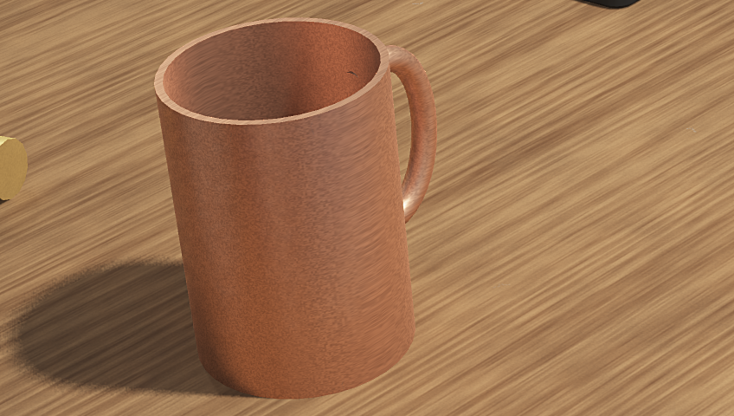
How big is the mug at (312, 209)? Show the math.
Real span: about 13.7 cm
Edges: (282, 18), (342, 390)
Apparent span = sqrt((342 - 282)^2 + (390 - 18)^2) = 377 px
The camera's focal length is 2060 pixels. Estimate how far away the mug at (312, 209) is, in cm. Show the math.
Distance = focal length * real span / apparent span = 2060 * 13.7 / 377 = 74.9 cm
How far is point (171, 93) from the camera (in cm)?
73.2
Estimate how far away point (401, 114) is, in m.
0.920
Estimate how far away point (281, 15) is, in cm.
102.4
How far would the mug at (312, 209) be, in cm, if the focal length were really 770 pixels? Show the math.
Distance = focal length * real span / apparent span = 770 * 13.7 / 377 = 28.0 cm
